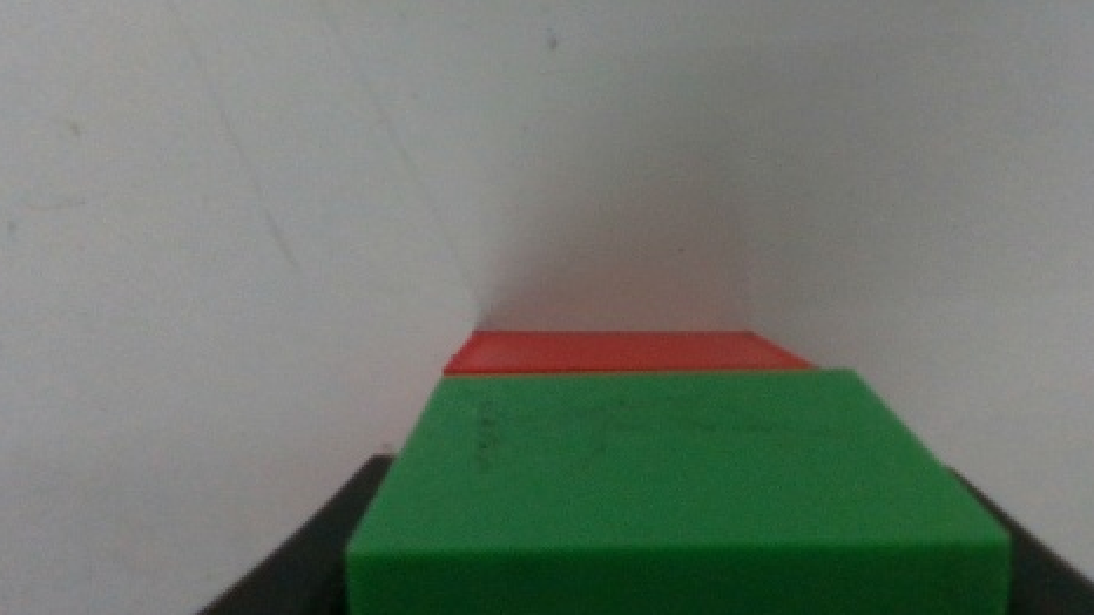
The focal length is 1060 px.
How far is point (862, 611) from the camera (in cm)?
8.9
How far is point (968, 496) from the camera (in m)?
0.10
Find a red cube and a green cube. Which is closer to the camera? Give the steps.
Red cube: pixel (625, 350), depth ≈ 17.5 cm
Green cube: pixel (679, 529), depth ≈ 8.7 cm
Compare the depths: 8.7 < 17.5
Closer: green cube
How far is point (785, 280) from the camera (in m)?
0.18
